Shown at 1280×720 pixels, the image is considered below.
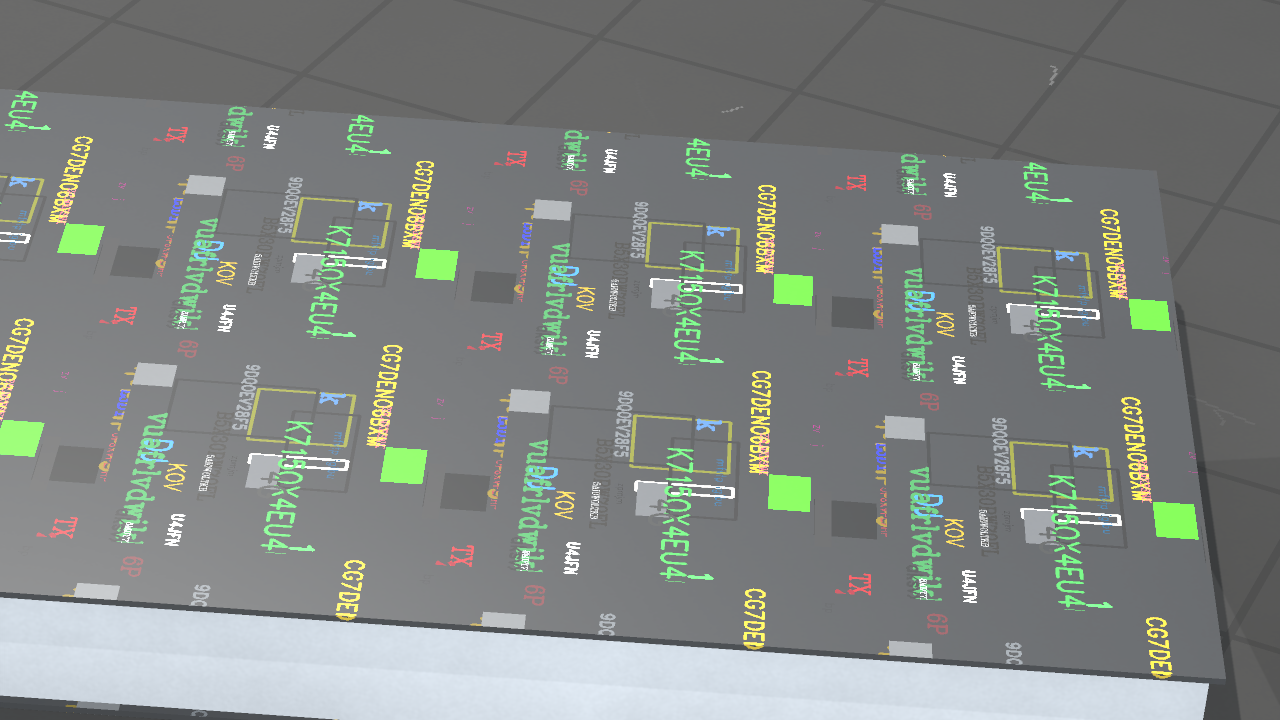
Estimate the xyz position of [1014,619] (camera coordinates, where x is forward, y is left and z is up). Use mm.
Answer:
(564, -54, -37)

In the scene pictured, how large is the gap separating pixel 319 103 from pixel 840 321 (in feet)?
0.445

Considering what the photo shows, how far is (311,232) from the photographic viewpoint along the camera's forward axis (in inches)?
25.29

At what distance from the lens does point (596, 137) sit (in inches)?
26.53

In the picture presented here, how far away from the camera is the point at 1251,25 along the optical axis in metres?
0.768

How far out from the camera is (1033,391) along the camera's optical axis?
61.5cm

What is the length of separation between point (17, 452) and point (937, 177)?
6.78 inches

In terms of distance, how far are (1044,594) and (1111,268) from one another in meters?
0.094

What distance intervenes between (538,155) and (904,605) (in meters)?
0.136

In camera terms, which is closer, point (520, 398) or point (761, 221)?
point (520, 398)

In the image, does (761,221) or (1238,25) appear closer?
(761,221)

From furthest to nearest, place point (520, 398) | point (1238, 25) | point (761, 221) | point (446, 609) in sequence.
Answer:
point (1238, 25), point (761, 221), point (520, 398), point (446, 609)

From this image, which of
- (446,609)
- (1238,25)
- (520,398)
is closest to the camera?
(446,609)

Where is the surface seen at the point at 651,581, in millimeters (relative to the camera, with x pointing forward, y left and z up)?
(567, -2, -32)

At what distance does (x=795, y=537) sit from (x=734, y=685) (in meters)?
0.028

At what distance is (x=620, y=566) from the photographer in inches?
22.41

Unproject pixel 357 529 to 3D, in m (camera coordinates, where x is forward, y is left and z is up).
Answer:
(0.573, 0.041, -0.025)

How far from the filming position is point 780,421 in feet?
1.980

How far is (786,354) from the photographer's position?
620 millimetres

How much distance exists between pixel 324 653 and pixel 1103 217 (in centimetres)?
17.2

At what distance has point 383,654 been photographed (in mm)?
561

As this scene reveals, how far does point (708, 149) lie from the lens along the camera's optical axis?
0.673 meters
